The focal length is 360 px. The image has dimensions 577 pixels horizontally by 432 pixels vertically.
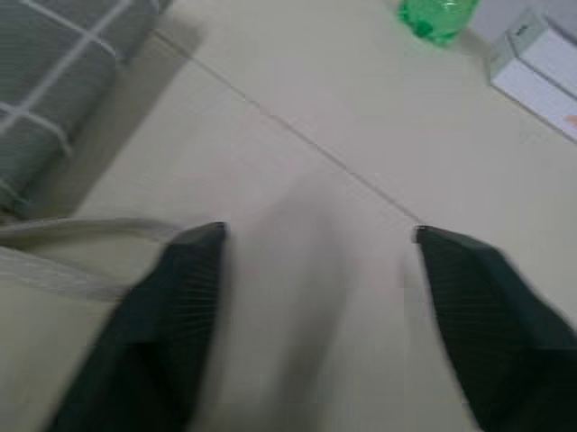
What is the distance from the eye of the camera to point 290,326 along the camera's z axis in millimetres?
100

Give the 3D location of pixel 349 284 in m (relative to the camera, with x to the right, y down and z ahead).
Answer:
(0.022, 0.023, 0.118)

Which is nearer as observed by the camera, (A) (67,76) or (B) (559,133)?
(A) (67,76)

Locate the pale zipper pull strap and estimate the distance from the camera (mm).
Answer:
[63, 274], 82 mm

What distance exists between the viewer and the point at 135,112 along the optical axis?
0.406 feet

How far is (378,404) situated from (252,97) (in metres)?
0.130

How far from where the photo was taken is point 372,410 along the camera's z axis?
0.095m

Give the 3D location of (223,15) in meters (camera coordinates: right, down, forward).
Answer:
(-0.033, -0.110, 0.195)

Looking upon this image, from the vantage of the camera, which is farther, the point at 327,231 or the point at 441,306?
the point at 327,231

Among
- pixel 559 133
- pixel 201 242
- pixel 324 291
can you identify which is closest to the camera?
pixel 201 242

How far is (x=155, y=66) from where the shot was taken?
0.145 metres

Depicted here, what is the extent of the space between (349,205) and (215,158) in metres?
0.056

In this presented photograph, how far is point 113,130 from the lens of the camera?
115 mm

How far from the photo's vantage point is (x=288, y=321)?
0.101m

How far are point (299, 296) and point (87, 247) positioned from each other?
60mm

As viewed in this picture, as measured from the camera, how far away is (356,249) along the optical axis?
0.425 feet

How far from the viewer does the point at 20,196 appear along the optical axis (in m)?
0.090
